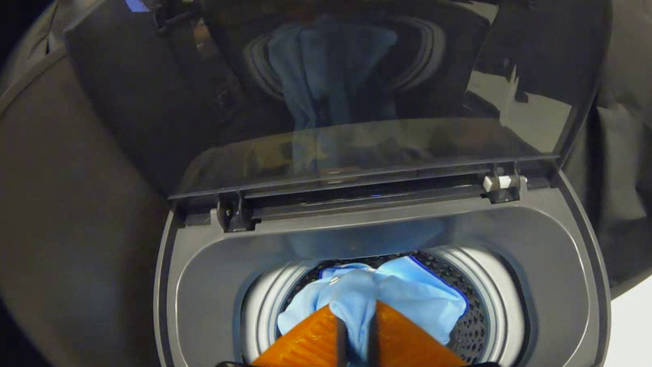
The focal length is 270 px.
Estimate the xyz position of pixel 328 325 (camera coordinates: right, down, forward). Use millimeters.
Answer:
(-1, 74, 106)

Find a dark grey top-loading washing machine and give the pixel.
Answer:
[551,260]

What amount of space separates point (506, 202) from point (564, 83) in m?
0.120

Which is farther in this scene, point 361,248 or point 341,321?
point 361,248

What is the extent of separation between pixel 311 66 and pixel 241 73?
38 mm

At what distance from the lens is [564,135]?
15.3cm

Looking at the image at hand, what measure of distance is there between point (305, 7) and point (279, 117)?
75mm

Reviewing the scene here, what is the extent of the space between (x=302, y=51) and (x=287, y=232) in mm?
140

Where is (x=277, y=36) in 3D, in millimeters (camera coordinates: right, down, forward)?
(-27, -83, 111)

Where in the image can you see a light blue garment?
(406, 296)

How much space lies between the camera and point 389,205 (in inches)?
7.59

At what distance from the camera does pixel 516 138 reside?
160 millimetres

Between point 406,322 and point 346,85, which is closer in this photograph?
point 406,322

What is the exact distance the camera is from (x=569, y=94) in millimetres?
122

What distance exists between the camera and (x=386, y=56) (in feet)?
0.398

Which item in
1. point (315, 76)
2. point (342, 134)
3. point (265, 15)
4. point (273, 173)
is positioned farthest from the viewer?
point (273, 173)

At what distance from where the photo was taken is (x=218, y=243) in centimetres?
19.6

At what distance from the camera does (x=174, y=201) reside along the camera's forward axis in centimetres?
21.3

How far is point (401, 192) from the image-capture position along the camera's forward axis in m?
0.195
